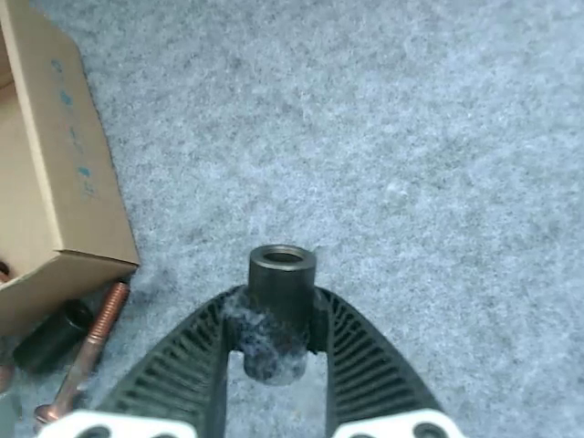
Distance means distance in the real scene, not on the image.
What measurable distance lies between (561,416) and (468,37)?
0.534ft

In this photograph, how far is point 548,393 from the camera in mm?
152

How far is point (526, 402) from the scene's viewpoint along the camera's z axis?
0.504 ft

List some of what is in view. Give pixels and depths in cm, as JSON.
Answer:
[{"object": "dark cylindrical sleeve", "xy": [284, 272], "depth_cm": 10.1}]

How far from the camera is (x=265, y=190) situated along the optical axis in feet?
0.653

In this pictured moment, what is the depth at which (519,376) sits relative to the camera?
0.156 metres

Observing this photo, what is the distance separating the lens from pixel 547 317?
0.519ft

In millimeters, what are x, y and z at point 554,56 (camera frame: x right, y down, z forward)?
(110, -71, 180)

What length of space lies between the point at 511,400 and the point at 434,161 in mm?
100

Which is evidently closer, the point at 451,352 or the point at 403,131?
the point at 451,352

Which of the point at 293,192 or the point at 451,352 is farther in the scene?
the point at 293,192

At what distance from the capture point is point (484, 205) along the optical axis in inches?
6.79

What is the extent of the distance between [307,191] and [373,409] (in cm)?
12.5

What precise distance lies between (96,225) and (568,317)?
19.9cm

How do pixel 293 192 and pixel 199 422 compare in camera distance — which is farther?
pixel 293 192

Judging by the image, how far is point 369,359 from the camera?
9.3 cm

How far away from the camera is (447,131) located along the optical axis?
184 mm

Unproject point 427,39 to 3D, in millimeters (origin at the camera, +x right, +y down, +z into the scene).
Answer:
(60, -85, 196)
